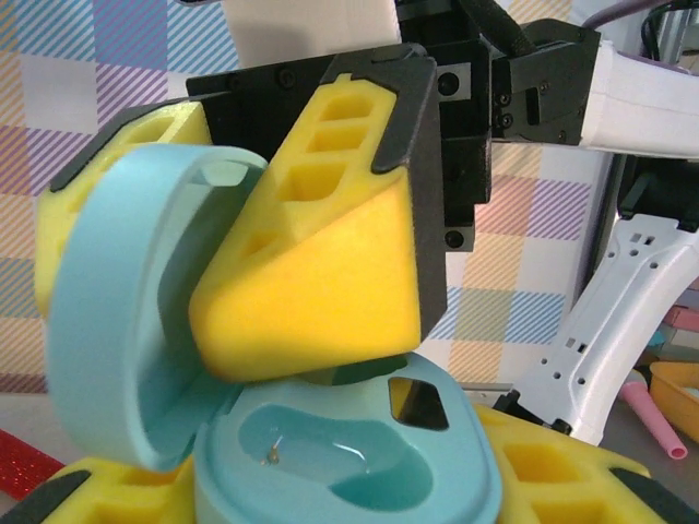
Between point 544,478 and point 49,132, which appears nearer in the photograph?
point 544,478

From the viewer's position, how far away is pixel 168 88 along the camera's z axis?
0.55 m

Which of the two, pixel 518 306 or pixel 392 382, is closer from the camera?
pixel 392 382

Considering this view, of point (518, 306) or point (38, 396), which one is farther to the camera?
point (518, 306)

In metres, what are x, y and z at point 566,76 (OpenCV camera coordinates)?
(0.104, -0.087, 0.197)

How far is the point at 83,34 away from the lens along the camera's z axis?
20.77 inches

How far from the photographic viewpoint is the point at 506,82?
0.18m

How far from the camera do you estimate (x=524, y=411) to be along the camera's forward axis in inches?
13.75

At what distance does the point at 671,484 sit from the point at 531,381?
337mm

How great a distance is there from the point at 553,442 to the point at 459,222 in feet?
0.25

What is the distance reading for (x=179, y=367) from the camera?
65mm

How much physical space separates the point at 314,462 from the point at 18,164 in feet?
2.19

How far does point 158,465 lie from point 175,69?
0.59 m

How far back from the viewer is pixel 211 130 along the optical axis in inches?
4.36

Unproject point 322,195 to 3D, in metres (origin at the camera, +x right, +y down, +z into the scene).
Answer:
(-0.003, -0.011, 0.071)

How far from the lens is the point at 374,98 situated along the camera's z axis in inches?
3.22

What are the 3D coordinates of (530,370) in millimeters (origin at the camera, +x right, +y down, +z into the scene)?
(159, 91, 363)

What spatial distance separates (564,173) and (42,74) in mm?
726

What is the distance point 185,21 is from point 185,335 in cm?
59.5

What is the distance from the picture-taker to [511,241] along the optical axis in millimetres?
658

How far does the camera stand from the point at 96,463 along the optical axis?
66 mm

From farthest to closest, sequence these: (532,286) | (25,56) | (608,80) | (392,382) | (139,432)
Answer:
(532,286), (25,56), (608,80), (392,382), (139,432)

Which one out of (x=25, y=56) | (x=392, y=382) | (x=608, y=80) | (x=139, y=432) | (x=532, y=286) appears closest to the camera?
(x=139, y=432)
